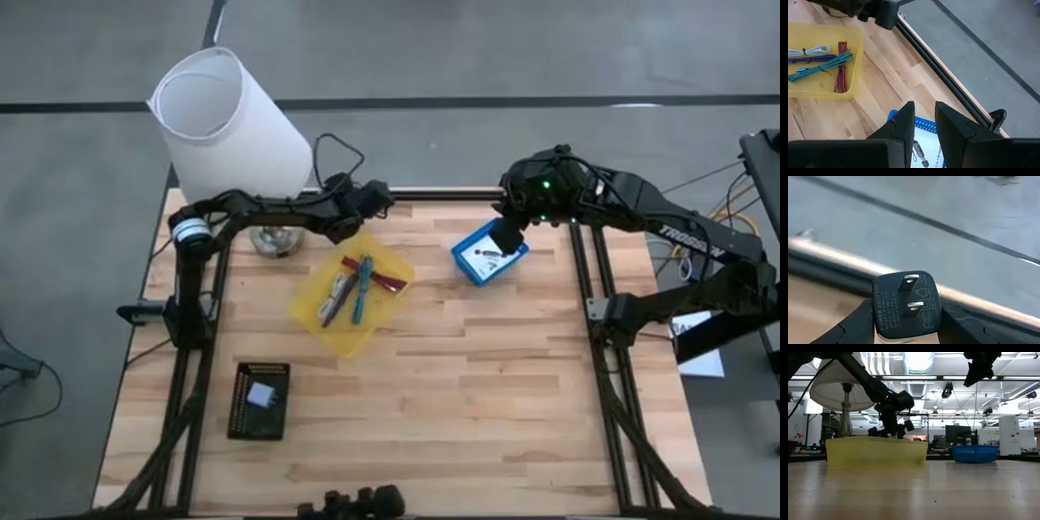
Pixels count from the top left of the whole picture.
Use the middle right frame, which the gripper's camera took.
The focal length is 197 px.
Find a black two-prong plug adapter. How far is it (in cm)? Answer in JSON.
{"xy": [906, 307], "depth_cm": 9.0}
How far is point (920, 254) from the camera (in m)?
1.361
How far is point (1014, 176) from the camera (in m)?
2.425
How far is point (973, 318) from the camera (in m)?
0.082
